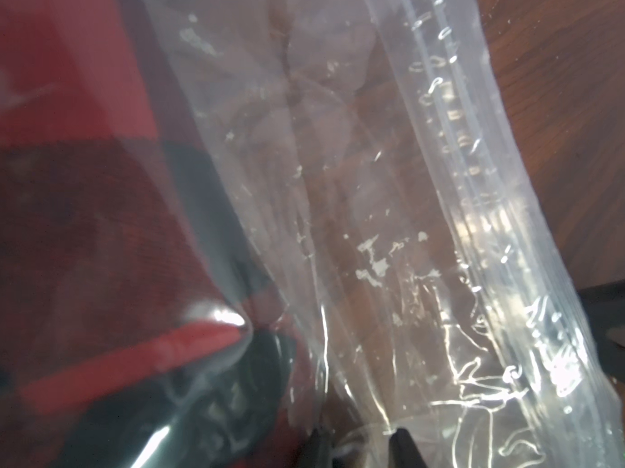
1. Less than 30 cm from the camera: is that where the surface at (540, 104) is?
yes
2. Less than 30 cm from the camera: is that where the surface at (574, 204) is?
yes
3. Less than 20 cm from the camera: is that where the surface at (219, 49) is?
yes
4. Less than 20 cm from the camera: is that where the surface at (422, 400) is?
yes
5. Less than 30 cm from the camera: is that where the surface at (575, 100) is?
yes
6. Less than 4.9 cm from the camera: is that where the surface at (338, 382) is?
no
